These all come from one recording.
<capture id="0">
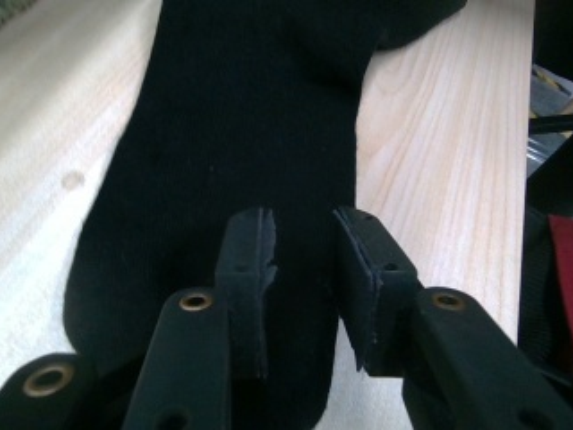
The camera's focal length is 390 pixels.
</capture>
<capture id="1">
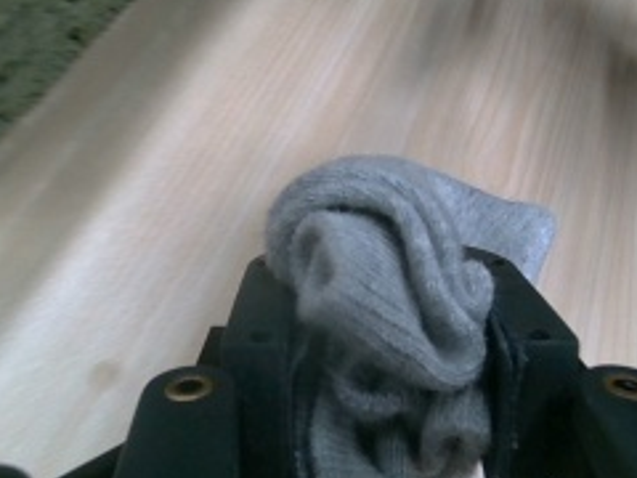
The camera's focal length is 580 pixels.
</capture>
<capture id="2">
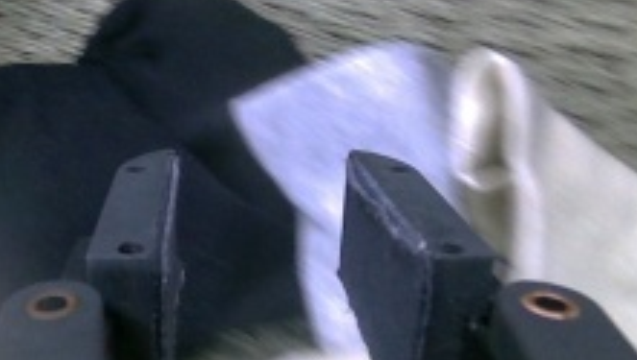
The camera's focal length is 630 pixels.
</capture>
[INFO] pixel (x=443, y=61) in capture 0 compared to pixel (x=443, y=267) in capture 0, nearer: Pixel (x=443, y=267) in capture 0
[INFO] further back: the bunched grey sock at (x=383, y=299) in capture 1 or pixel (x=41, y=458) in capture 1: Pixel (x=41, y=458) in capture 1
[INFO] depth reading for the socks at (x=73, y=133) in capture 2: 0.214 meters
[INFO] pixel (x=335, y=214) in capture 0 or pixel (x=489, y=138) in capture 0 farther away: Pixel (x=489, y=138) in capture 0
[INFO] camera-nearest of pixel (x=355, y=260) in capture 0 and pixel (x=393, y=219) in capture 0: Pixel (x=355, y=260) in capture 0
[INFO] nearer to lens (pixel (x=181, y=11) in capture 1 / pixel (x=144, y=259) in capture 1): Pixel (x=144, y=259) in capture 1
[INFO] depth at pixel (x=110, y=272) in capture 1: 0.134 meters
